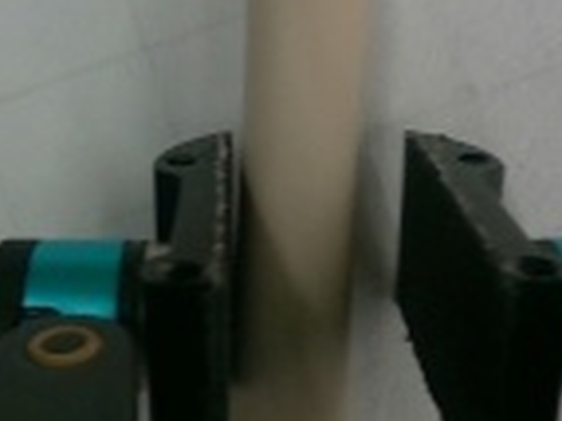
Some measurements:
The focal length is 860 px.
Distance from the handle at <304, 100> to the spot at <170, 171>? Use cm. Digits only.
1.6
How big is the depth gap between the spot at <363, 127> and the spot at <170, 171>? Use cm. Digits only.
2.1
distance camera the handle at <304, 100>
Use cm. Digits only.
8.9
